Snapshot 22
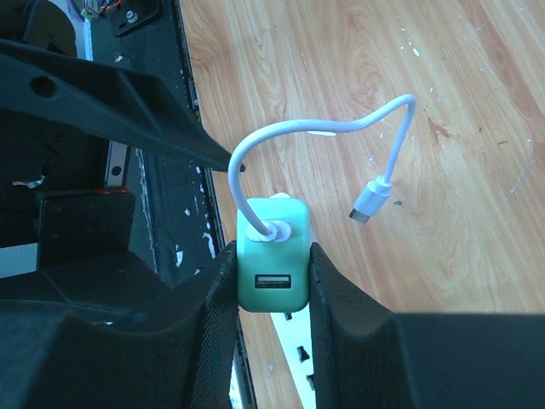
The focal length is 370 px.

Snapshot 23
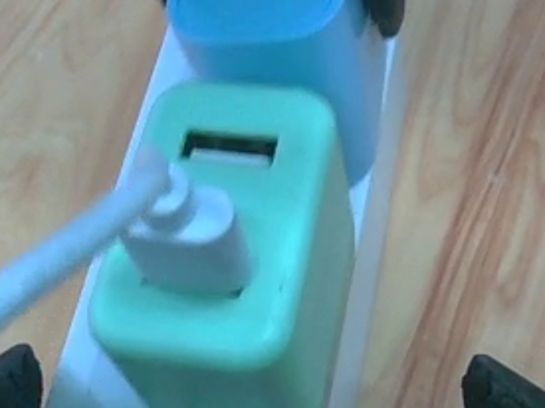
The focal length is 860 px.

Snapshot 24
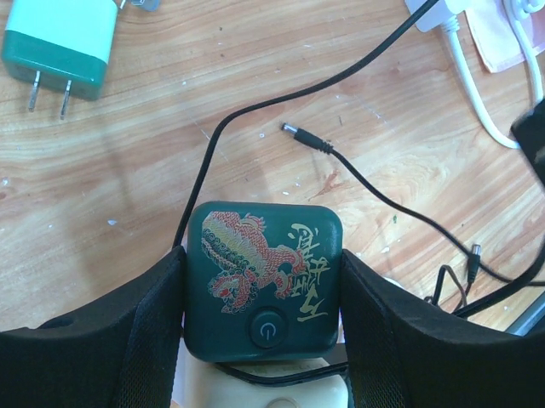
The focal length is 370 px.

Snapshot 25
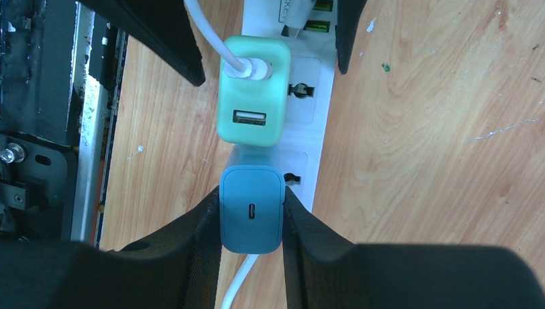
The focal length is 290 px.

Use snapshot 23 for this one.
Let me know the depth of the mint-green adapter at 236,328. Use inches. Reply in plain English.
Along the camera's viewing axis, the mint-green adapter at 236,328 is 3.8 inches out.
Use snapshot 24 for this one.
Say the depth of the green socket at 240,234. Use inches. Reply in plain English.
In camera coordinates, the green socket at 240,234 has a depth of 4.9 inches.
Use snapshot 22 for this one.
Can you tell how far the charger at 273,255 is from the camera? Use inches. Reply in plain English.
Looking through the camera, the charger at 273,255 is about 5.0 inches away.
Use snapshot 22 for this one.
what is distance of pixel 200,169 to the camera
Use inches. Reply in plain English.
The distance between the lens and pixel 200,169 is 14.3 inches.
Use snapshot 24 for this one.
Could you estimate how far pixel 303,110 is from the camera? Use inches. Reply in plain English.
Pixel 303,110 appears at a camera distance of 9.9 inches.
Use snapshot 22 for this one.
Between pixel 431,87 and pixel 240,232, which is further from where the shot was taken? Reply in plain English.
Seen from the camera, of pixel 240,232 and pixel 431,87 the further one is pixel 431,87.
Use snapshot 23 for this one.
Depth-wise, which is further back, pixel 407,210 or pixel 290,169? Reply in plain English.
Seen from the camera, of pixel 407,210 and pixel 290,169 the further one is pixel 407,210.
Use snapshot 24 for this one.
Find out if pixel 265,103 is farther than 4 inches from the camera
Yep
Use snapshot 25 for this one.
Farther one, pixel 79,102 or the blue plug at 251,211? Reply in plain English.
In terms of distance to the camera, between pixel 79,102 and the blue plug at 251,211 the larger belongs to pixel 79,102.
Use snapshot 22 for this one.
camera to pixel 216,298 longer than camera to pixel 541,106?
Nope
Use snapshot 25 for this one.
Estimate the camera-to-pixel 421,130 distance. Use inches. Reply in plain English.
The z-distance from the camera to pixel 421,130 is 7.3 inches.
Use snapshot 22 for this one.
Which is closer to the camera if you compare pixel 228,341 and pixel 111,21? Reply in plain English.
Pixel 228,341 and pixel 111,21 differ in depth, and the closer of them is pixel 228,341.
